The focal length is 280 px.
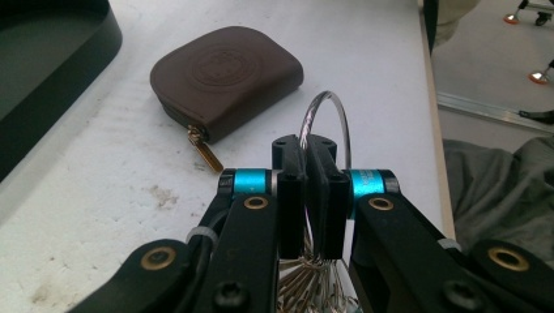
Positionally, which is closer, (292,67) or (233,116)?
(233,116)

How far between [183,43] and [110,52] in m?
0.067

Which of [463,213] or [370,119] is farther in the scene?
[463,213]

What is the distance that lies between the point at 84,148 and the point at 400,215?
0.217 m

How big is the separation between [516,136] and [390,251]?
4.377ft

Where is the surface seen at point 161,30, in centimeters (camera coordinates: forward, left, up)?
(29.5, 12.1, 13.2)

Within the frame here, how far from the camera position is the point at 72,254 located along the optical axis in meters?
0.159

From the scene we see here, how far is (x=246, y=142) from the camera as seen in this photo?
0.692 feet

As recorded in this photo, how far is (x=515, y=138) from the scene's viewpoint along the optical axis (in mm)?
1048

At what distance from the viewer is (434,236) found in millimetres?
66

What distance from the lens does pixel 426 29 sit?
0.346 meters

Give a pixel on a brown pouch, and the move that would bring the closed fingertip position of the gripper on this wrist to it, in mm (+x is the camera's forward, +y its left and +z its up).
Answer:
[225, 78], offset (98, 48, 65)

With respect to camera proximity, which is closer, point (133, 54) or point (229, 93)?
point (229, 93)

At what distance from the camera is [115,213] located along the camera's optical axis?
17.5 cm

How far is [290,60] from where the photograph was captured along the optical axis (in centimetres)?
22.8

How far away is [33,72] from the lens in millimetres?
248

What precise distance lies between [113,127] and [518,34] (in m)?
1.965

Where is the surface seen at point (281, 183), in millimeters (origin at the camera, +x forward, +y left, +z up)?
(84, -1, -8)
